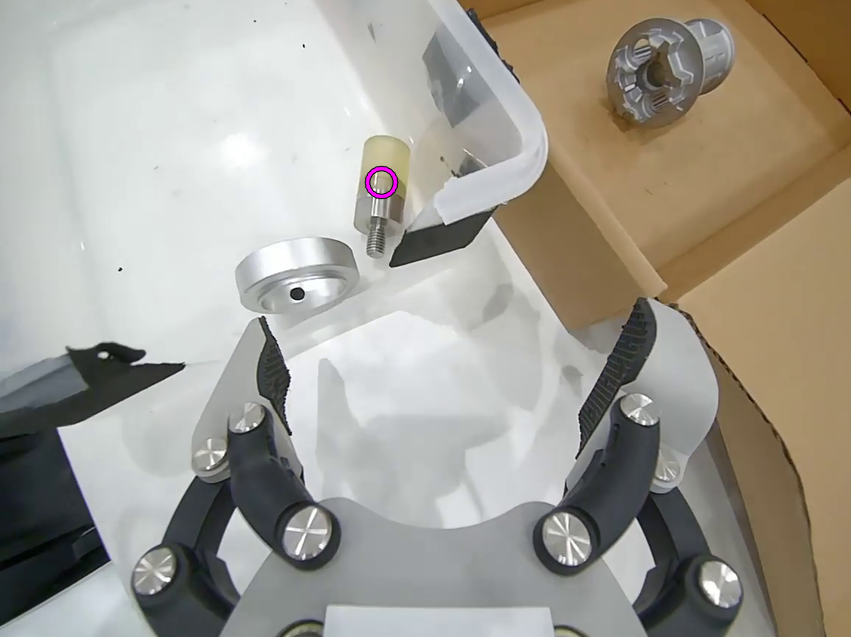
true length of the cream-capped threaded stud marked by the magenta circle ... 6 cm
